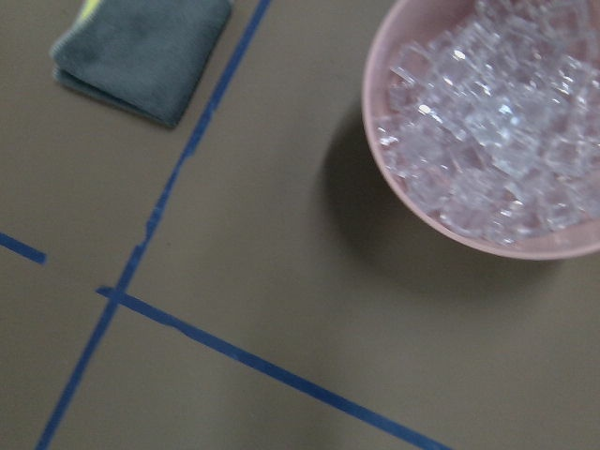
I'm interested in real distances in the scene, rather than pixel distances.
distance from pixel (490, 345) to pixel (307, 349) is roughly 143mm
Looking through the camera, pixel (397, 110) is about 343mm away.
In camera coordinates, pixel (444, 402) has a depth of 334mm.
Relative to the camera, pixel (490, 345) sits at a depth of 336mm.
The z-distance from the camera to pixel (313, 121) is 364mm.
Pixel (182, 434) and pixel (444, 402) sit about 206mm from each other.
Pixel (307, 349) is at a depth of 341mm.
